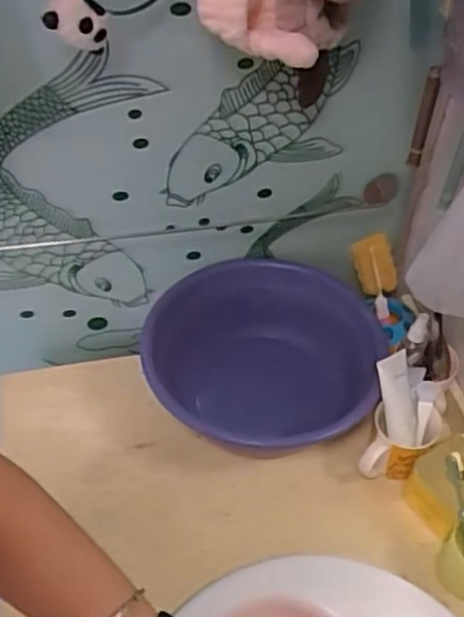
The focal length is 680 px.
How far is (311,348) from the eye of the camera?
950mm

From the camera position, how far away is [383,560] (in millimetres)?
795

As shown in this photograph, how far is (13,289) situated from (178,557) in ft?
1.43

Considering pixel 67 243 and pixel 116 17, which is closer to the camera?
pixel 116 17

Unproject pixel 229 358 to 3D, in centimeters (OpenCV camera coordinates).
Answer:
(-0.3, 7.4, 98.2)

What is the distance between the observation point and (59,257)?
3.040ft

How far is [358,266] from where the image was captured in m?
0.94

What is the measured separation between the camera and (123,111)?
0.80 m

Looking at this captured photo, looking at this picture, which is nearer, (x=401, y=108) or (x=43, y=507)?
(x=43, y=507)

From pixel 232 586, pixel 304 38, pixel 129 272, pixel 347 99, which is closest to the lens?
pixel 304 38

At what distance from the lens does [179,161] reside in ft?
2.85

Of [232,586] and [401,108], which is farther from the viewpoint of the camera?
[401,108]

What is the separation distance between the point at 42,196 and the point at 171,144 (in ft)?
0.57

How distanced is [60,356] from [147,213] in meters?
0.29

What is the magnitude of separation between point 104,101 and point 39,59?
3.60 inches

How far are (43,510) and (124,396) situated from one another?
0.56 m

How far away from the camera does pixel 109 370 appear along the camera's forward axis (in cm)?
99.8

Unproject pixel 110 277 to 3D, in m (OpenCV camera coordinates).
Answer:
(-0.169, -0.041, 0.967)

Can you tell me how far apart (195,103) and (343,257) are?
0.32 m

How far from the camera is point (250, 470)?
34.67 inches

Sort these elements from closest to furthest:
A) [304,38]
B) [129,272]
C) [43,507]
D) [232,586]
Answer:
[43,507]
[304,38]
[232,586]
[129,272]

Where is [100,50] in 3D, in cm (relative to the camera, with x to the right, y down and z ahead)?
(-13.0, -25.6, 70.5)

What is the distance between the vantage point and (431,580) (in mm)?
779
